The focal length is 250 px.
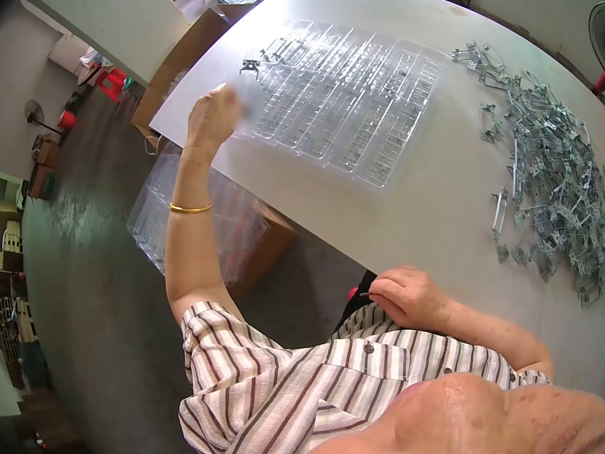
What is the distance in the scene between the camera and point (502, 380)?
18.4cm

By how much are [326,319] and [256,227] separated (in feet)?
2.120

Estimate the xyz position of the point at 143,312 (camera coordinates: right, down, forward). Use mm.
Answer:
(-1122, 587, 1408)

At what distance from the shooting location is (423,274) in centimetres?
35.0

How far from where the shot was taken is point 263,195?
0.502 meters

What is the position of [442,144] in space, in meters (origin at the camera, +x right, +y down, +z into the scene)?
(0.264, -0.159, 0.403)

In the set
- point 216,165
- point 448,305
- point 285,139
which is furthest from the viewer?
point 216,165

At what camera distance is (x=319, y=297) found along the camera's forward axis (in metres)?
1.161

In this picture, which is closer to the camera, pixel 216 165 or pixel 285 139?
pixel 285 139

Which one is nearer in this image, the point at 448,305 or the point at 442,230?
the point at 448,305

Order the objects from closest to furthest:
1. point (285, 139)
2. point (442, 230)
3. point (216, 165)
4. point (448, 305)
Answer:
1. point (448, 305)
2. point (442, 230)
3. point (285, 139)
4. point (216, 165)

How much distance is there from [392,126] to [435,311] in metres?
0.309

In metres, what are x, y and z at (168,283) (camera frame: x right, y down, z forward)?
(-0.197, 0.081, 0.322)

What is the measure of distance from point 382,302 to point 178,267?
30.3cm

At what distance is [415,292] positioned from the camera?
32.3 centimetres

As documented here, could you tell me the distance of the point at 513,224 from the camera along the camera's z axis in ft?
1.141

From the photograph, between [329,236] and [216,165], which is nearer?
[329,236]

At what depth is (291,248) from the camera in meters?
1.230

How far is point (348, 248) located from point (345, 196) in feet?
0.307

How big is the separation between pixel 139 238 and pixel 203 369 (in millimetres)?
685

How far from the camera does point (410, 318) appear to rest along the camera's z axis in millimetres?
329

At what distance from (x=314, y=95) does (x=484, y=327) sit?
1.667 ft

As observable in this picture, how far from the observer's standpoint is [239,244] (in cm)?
65.2
